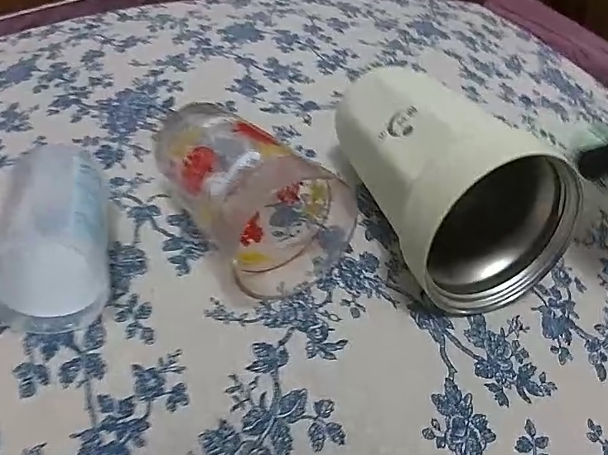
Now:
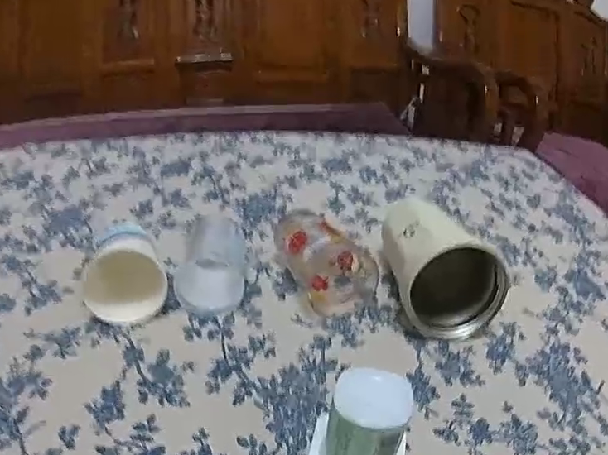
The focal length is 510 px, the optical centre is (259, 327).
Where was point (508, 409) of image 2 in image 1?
[596, 435]
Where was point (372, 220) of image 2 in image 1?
[309, 104]
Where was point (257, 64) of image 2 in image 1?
out of view
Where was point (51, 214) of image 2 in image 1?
out of view
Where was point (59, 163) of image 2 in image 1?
out of view
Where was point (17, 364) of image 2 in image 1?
out of view
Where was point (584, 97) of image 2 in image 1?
out of view
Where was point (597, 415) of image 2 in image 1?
out of view
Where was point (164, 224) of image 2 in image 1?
out of view
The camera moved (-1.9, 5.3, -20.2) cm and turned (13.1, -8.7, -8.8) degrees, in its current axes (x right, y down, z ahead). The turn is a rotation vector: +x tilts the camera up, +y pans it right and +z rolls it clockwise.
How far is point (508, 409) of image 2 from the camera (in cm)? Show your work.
Same point in image 1: (596, 435)
Lens distortion: too large to triangulate
Estimated depth ≈ 35.5 cm
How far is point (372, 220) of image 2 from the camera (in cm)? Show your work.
Same point in image 1: (309, 104)
Lens distortion: too large to triangulate
Estimated depth ≈ 58.1 cm
